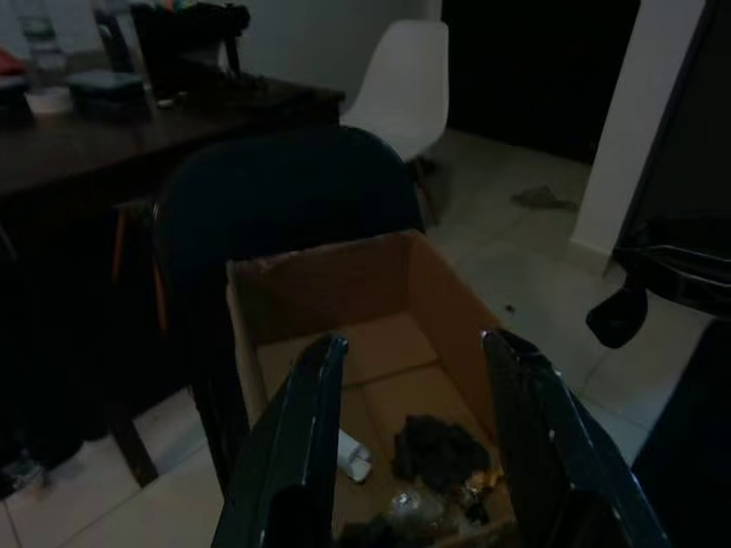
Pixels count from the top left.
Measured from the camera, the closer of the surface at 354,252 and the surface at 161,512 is the surface at 354,252.
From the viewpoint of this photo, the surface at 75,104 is 93 cm away.
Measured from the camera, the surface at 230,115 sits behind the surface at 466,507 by 35 cm.
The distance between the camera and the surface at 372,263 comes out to 74 cm.
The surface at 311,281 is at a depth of 72 cm.
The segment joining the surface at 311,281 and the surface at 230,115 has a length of 38 cm.
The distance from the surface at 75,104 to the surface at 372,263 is 70 cm.
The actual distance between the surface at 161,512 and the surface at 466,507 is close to 69 cm.
